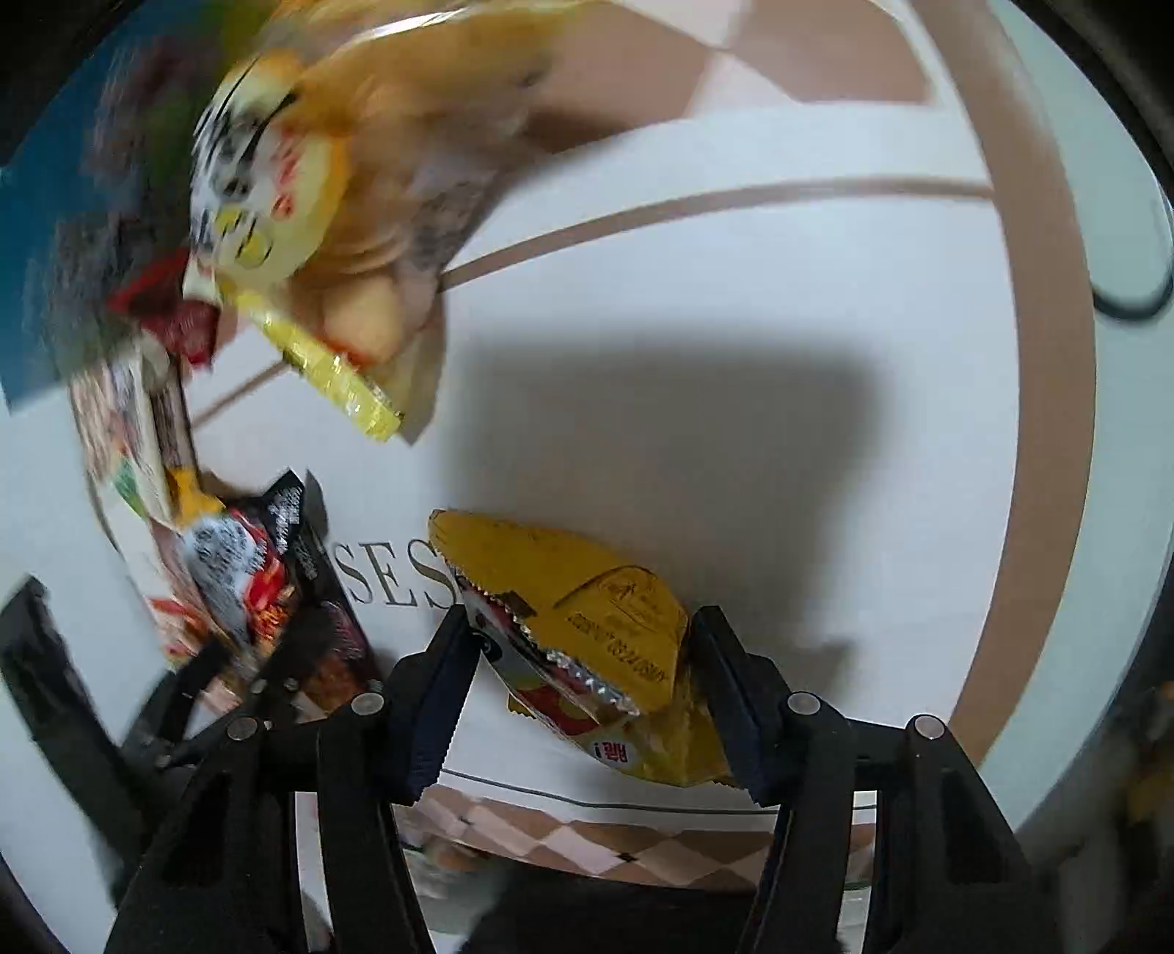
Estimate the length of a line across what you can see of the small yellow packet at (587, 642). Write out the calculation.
Actual size: about 4.4 cm
Edge pixels: (504, 683), (676, 600)
Size in the image = sqrt((676 - 504)^2 + (683 - 600)^2) = 191 px
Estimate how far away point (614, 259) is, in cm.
7.8
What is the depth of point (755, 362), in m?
0.080
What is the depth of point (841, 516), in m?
0.089
